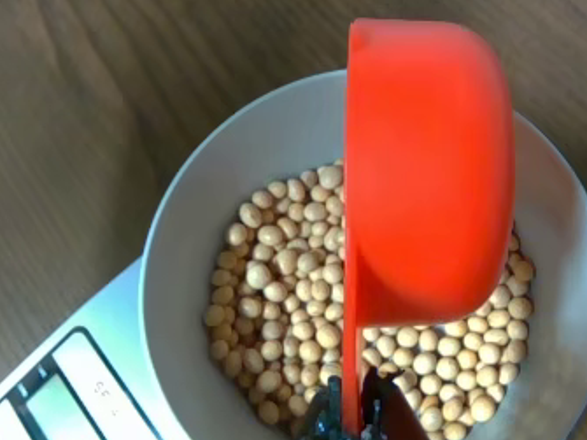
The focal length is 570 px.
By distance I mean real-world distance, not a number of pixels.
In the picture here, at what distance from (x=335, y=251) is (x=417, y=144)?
0.094 m

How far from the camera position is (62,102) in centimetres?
28.7

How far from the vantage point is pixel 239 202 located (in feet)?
0.598

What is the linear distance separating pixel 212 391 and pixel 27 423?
101 millimetres

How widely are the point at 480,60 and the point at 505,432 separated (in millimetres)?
102

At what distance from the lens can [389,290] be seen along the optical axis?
96 millimetres

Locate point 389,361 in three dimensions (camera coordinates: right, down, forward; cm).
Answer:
(3.0, 4.3, 17.1)

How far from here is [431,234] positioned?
9.3 cm

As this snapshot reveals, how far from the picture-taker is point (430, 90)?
0.309 ft

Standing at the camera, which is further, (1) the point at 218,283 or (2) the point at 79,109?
(2) the point at 79,109

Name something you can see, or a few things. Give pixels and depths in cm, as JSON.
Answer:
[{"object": "scoop", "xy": [426, 167], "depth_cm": 9.2}, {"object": "bowl", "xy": [181, 253], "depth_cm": 16.8}]

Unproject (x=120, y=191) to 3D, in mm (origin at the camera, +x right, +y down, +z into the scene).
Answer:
(-78, -12, 265)

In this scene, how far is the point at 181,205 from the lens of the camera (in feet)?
0.544

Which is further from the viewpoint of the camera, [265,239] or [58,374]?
[58,374]

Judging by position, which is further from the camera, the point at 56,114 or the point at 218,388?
the point at 56,114

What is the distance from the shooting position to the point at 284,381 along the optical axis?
173mm

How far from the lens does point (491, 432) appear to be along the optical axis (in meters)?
0.153

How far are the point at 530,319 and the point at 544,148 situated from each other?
5.4 centimetres
